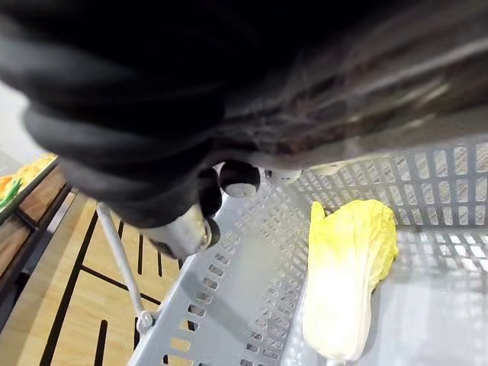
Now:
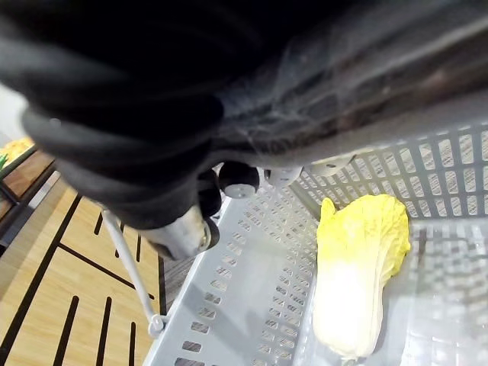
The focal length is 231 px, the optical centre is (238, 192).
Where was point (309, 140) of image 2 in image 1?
on the gripper
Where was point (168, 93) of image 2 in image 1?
on the gripper
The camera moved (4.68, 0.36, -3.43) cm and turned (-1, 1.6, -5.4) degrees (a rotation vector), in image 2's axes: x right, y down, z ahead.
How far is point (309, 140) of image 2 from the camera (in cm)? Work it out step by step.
Match in image 1: it moves with the camera, so can't triangulate
Estimated depth ≈ 6.4 cm
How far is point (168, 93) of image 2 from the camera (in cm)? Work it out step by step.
Match in image 1: it moves with the camera, so can't triangulate
Estimated depth ≈ 5.1 cm
